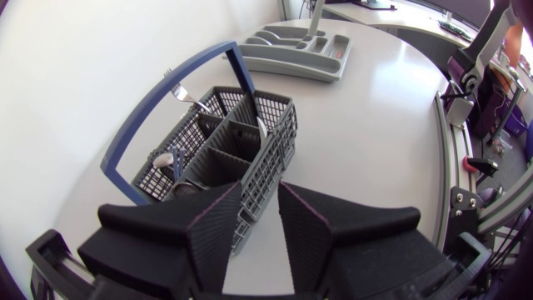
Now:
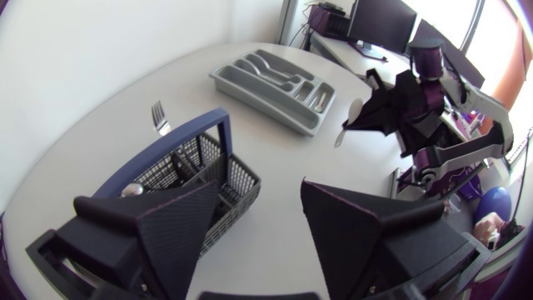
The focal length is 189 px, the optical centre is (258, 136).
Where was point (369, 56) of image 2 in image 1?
[377, 8]
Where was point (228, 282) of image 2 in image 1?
[276, 248]
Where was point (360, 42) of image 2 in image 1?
[364, 0]
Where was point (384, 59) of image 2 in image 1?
[392, 7]
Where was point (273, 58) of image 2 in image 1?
[281, 29]
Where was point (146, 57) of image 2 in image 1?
[162, 65]
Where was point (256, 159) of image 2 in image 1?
hidden
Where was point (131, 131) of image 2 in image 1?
[160, 126]
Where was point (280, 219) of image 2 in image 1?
[325, 164]
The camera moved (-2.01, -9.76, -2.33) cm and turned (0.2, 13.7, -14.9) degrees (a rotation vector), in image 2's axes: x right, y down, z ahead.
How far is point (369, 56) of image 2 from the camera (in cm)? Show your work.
In image 1: (377, 8)
Lens distortion: too large to triangulate
Depth: about 111.6 cm
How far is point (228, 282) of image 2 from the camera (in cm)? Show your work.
In image 1: (276, 248)
Lens distortion: too large to triangulate
Depth: about 25.4 cm
